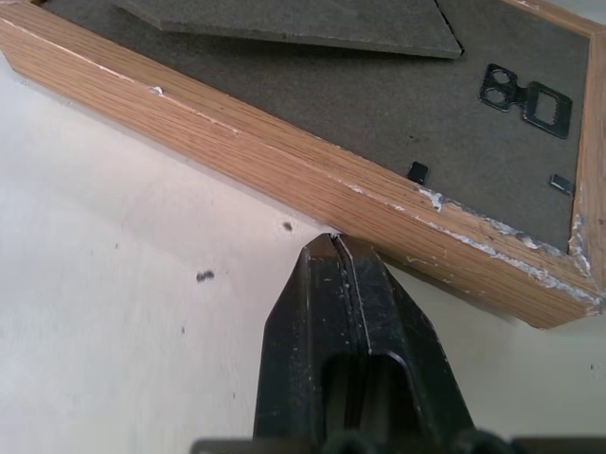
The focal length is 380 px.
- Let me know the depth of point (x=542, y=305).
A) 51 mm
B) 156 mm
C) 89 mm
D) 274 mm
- C
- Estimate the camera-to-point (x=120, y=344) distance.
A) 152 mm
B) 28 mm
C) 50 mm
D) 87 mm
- D
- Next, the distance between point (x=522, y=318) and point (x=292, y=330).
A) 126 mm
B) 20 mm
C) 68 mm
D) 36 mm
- C
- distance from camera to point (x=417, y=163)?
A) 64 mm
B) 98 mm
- B
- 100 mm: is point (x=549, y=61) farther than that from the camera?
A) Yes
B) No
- A
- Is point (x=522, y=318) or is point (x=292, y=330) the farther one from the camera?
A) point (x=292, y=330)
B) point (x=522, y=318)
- B
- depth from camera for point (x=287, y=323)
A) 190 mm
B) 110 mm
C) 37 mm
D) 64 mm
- D
